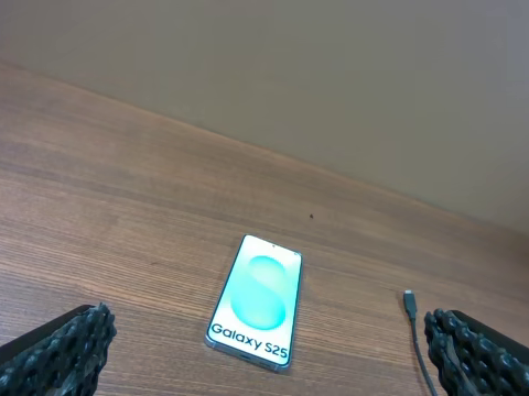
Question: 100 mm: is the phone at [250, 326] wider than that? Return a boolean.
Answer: False

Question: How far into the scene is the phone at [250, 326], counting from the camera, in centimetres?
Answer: About 29.2 cm.

